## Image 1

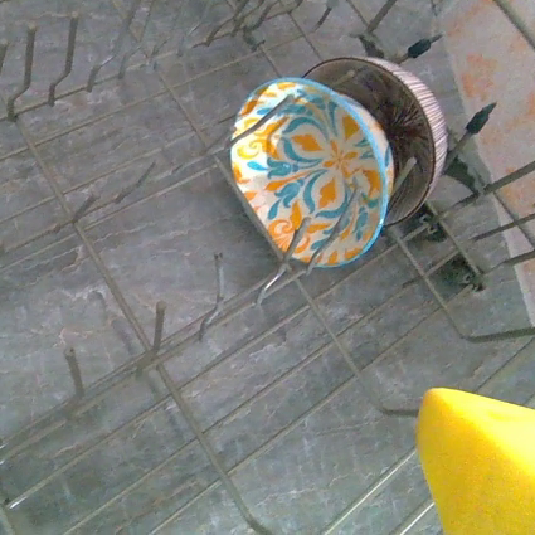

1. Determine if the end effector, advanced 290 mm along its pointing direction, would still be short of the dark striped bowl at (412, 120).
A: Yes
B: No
B: No
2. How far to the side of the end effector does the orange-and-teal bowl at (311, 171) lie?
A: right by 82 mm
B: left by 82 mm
A: right by 82 mm
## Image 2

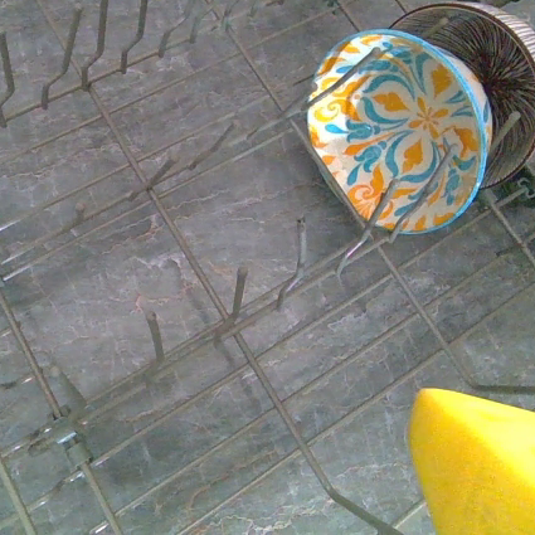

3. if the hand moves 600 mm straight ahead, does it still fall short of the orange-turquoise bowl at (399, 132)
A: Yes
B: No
B: No
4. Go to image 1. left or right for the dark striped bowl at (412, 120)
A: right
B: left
A: right
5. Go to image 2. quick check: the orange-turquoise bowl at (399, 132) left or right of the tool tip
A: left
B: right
B: right
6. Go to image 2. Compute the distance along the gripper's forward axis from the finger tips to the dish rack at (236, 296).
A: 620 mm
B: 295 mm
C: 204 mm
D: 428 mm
C: 204 mm
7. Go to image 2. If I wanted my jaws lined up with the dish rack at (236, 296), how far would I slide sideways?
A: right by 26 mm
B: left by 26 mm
A: right by 26 mm
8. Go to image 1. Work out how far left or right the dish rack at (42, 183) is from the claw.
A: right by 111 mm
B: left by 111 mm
B: left by 111 mm
